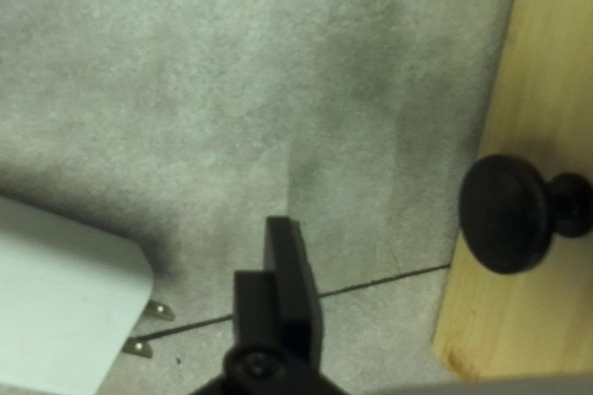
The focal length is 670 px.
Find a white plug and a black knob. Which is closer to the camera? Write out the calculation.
White plug: at (12, 292), depth ≈ 14.8 cm
Black knob: at (505, 214), depth ≈ 17.8 cm
Depths: 14.8 < 17.8
Closer to the camera: white plug
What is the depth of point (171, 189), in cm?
17.9
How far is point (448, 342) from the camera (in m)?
0.235
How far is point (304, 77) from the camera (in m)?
0.178
